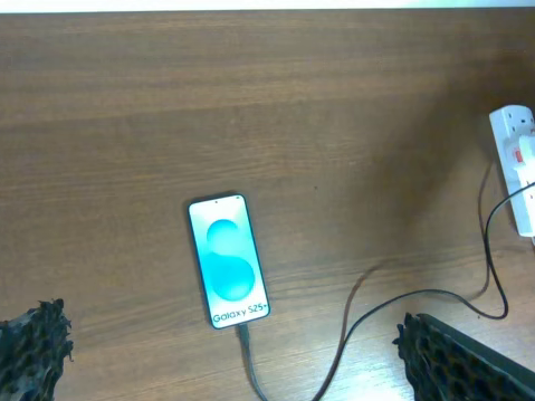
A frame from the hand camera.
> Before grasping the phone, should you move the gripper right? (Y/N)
N
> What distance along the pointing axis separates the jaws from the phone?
The phone: 320mm.
